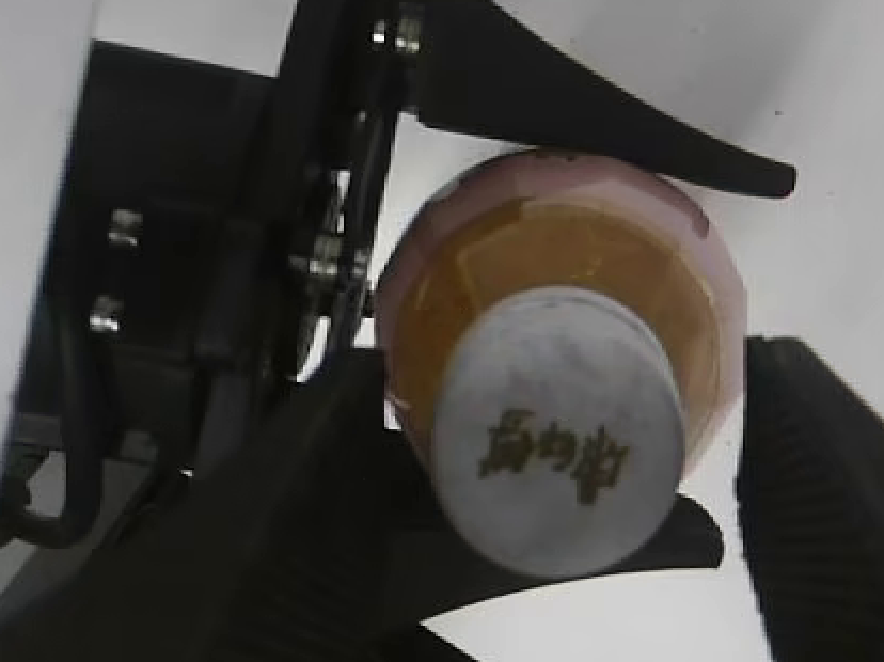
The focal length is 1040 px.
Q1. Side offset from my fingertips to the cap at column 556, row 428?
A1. 0.1 cm to the left

